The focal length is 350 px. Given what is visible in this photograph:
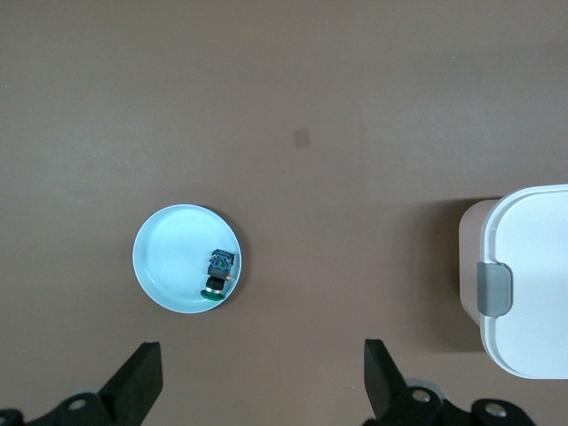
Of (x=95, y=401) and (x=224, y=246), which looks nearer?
(x=95, y=401)

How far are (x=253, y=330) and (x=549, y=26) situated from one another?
0.669 metres

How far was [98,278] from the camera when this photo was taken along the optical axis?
1.982 ft

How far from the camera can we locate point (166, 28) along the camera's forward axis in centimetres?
55.5

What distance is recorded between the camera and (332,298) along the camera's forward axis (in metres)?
0.579

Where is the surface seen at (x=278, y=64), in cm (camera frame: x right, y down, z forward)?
(-1.4, -24.4, 54.8)

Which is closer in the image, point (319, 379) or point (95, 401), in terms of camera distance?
point (95, 401)

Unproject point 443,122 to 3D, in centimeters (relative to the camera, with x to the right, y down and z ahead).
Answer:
(24.7, -14.9, 54.0)

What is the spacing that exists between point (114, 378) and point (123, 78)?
1.881ft

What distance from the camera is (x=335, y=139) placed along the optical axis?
1.817ft

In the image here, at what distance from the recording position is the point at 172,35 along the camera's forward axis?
0.555 m

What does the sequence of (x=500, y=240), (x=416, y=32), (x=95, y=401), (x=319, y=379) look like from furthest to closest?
(x=319, y=379), (x=416, y=32), (x=500, y=240), (x=95, y=401)

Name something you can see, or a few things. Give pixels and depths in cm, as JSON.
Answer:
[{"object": "box", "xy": [533, 284], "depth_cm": 40.6}, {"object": "blue plate", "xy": [169, 258], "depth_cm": 59.0}]

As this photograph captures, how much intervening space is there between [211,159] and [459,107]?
1.326ft

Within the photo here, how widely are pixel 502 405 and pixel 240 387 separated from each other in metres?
0.585

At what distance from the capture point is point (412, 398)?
0.339 ft

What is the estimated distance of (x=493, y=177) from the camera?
543 millimetres

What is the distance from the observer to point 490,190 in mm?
545
